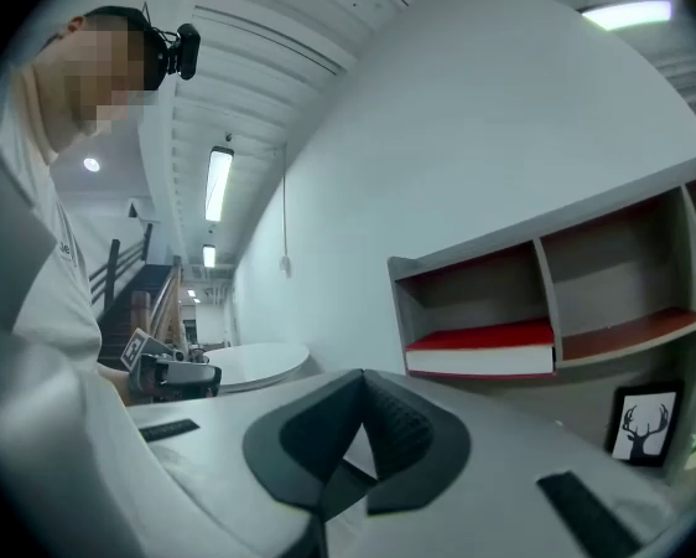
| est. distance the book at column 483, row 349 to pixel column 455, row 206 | 381mm |
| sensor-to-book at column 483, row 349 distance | 241mm |
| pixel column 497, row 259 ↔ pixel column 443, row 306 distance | 182mm |
